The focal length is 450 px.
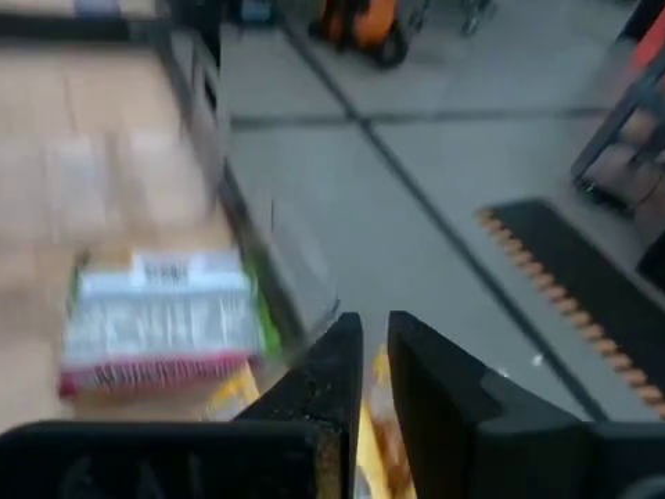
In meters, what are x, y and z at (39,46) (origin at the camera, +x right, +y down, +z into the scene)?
(-0.368, -0.255, 0.553)

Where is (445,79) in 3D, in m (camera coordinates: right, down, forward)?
(0.738, -1.109, 2.924)

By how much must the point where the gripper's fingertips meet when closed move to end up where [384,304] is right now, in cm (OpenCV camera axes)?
(16.6, 16.6, 140.3)

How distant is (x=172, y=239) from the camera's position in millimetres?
394

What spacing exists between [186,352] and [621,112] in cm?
251.3

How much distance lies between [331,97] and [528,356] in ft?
5.37

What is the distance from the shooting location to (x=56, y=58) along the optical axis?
1.787 ft

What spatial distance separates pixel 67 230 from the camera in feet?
1.23

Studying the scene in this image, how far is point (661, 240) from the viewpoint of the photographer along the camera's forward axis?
189.4 cm

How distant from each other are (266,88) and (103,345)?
2264 millimetres

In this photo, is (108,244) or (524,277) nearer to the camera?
(108,244)

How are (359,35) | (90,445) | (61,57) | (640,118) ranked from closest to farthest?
(90,445) → (61,57) → (640,118) → (359,35)

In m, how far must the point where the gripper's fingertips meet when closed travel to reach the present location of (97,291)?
0.26

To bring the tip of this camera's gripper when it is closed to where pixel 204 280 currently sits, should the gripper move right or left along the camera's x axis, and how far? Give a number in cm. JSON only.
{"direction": "left", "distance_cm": 10.4}

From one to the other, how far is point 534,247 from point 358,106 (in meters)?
1.17

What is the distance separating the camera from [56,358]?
30.0cm

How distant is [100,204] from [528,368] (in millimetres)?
1422

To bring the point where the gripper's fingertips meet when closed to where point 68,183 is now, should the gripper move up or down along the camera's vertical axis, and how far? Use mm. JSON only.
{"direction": "up", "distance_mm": 81}

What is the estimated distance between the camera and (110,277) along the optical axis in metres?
0.31

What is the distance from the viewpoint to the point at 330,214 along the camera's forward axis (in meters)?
1.77

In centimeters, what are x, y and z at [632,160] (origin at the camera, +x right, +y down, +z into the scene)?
(168.9, -50.3, 250.9)

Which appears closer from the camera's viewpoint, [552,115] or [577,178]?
[577,178]

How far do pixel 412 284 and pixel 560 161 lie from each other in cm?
148.1

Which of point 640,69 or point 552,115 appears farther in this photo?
point 640,69

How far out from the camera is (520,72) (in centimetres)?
332.9

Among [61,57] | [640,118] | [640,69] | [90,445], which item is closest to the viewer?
[90,445]

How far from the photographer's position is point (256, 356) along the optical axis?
0.30 m
